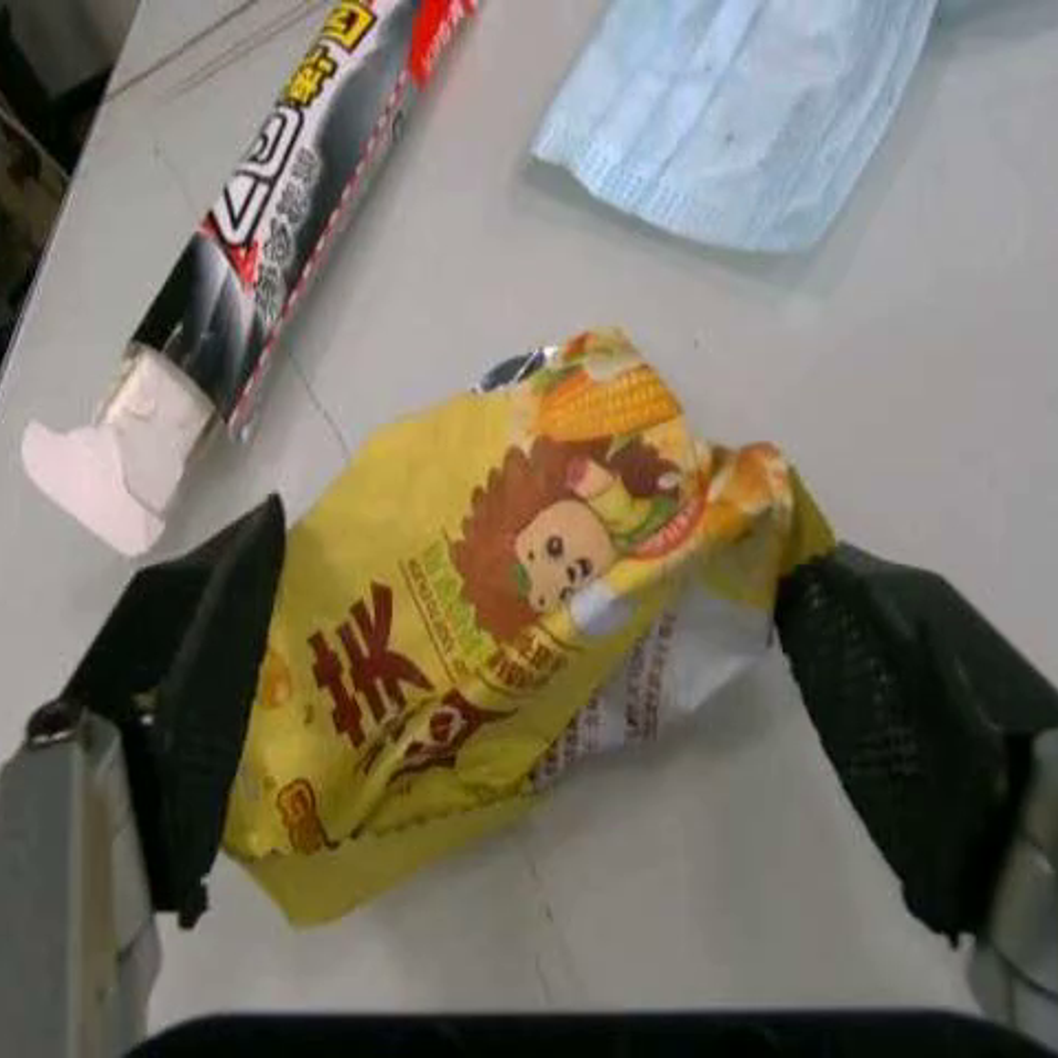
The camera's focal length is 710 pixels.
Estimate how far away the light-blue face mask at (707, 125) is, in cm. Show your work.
Real span ~ 8.1 cm
Opposite edges: (543, 125), (887, 125)
Span in the image = 887 - 543 = 344 px
Depth = focal length * real span / span in the image = 710 * 8.1 / 344 = 16.7 cm
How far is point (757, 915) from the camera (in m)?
0.11
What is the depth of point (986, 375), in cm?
13.0
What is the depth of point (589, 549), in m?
0.11
